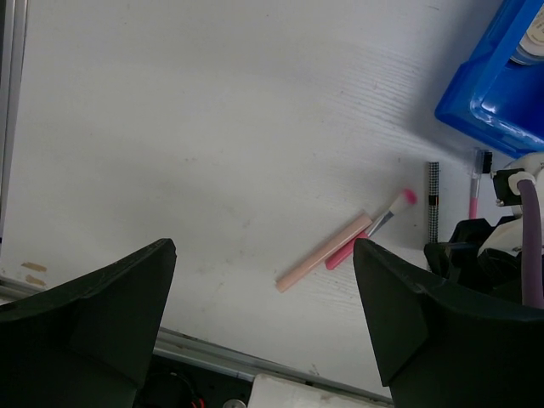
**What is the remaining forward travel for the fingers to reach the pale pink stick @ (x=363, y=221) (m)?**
0.134 m in the pointing direction.

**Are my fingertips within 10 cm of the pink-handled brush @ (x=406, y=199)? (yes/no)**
No

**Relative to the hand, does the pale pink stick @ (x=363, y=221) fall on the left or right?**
Right!

